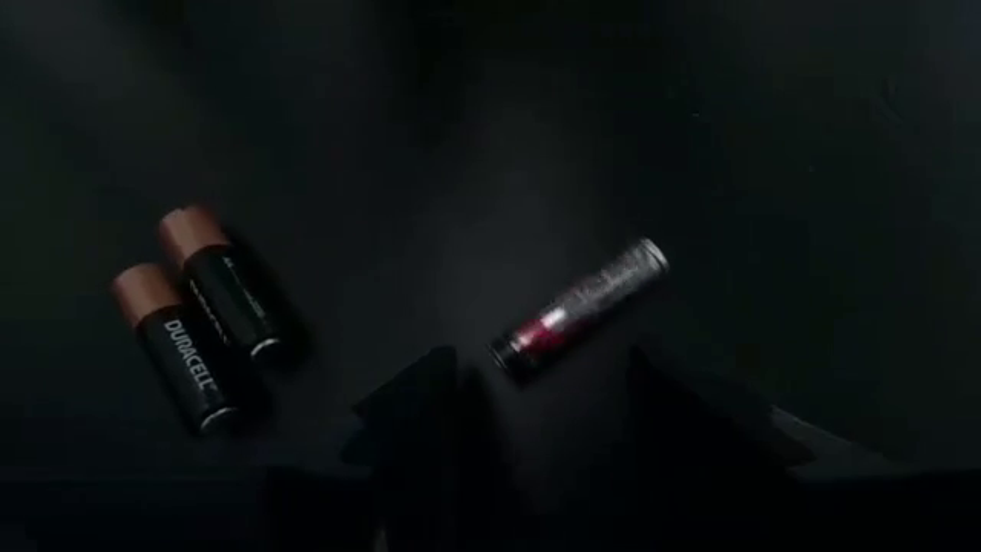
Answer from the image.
Input: In this wrist-cam shot, should you move up or down to point straight at the silver-and-red battery?
Output: up
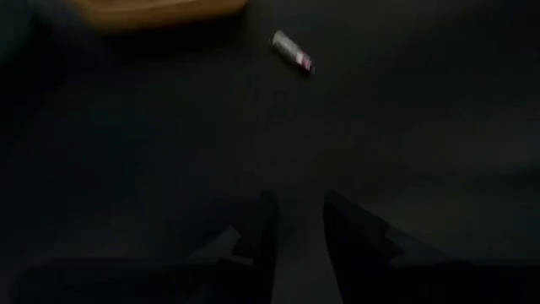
Input: In this wrist-cam shot, should you move up or down to point straight at the whitish battery?
Output: up
